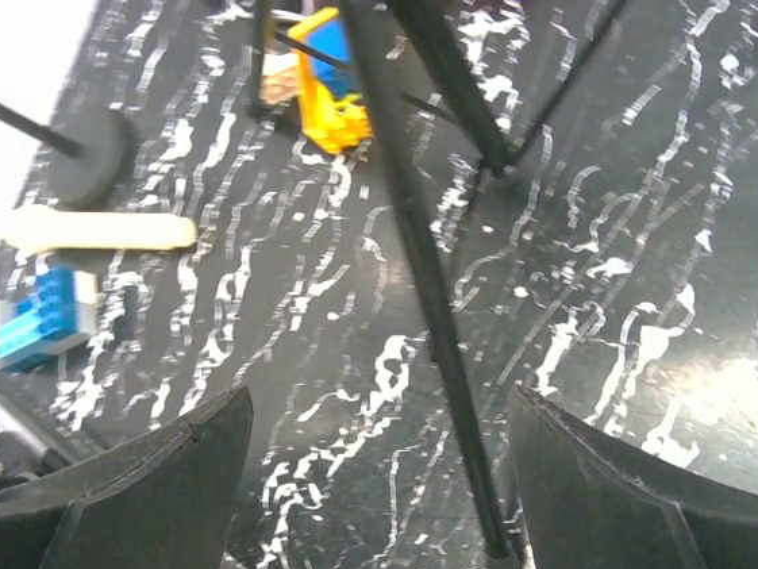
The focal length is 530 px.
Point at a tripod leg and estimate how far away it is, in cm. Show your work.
Pixel: (441, 46)
Endpoints: (440, 90), (470, 72)
Size in pixels = √((470 - 440)² + (90 - 72)²) = 35 px
Actual size ≈ 1.5 cm
Distance from the camera = focal length · actual size / size in pixels = 530 · 1.5 / 35 = 22.7 cm
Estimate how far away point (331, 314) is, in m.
0.390
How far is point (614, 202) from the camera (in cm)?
31.4
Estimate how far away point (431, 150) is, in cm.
37.6
